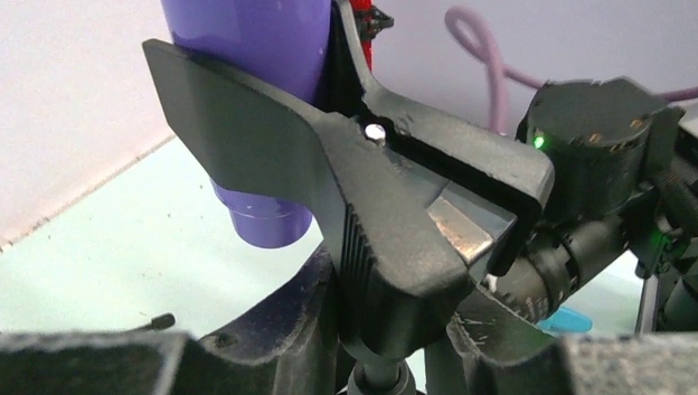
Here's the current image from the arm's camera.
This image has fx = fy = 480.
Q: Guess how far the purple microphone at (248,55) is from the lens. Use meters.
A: 0.094 m
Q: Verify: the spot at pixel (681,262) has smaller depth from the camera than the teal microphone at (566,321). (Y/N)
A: Y
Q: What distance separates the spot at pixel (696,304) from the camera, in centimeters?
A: 39.6 cm
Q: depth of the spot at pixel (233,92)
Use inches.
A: 3.8 in
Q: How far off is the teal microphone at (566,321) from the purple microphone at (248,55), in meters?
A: 0.447 m
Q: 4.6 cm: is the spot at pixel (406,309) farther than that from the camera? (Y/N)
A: Y
